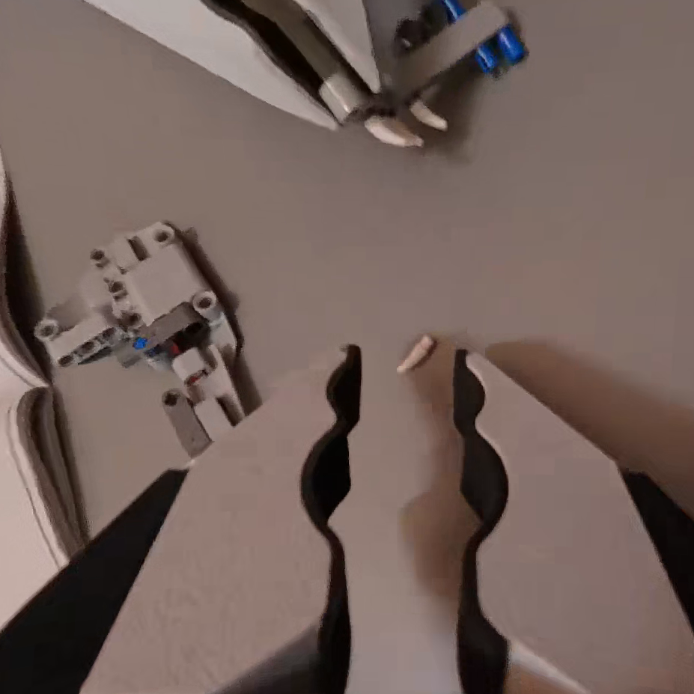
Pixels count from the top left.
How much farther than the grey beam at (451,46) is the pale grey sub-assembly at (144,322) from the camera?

49 mm.

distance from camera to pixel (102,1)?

149 mm.

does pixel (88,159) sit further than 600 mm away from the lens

No.

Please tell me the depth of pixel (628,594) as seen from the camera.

69 mm.

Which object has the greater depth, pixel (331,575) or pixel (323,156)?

Pixel (323,156).

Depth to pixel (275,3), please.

183 mm.

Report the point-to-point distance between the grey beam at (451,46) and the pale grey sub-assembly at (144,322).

129 mm.

